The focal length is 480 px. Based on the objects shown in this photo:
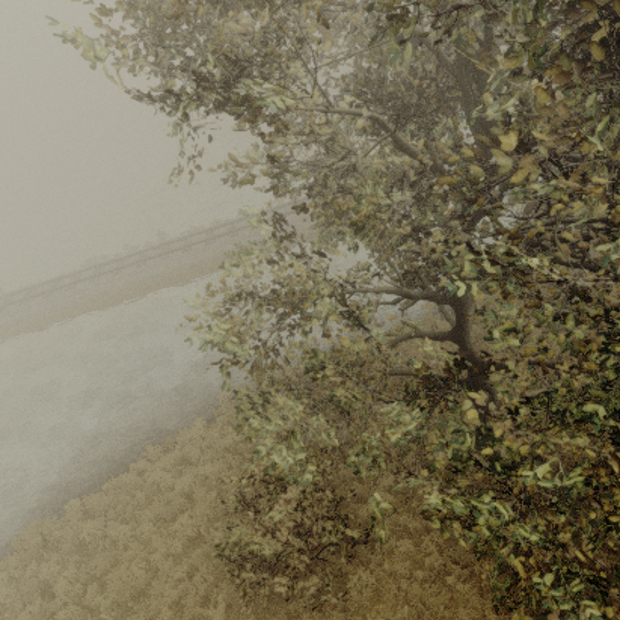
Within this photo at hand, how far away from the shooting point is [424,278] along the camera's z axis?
9.76m

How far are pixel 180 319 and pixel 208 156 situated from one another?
3431 cm

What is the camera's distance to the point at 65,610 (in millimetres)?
10776

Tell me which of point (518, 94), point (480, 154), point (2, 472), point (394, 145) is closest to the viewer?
point (518, 94)

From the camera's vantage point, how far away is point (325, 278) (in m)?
9.00

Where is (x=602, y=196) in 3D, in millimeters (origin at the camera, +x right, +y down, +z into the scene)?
(3092, -1186, 5326)

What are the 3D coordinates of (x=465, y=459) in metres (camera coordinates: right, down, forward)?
(2.39, 2.33, 7.50)

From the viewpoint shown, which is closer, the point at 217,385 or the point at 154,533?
the point at 154,533

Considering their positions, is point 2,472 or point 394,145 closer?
point 394,145

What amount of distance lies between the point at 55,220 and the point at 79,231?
25.9 feet

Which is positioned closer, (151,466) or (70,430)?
(151,466)

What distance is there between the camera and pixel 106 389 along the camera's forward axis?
1938 cm

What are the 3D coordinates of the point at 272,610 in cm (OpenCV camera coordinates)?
(-85, 664, 1035)

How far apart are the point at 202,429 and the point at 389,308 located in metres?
8.69

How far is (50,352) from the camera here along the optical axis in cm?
2350

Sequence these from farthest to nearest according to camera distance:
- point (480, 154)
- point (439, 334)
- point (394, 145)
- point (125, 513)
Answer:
1. point (125, 513)
2. point (439, 334)
3. point (394, 145)
4. point (480, 154)

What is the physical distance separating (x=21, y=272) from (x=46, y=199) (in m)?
26.1

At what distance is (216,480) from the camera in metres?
13.6

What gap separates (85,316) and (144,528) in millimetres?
16428
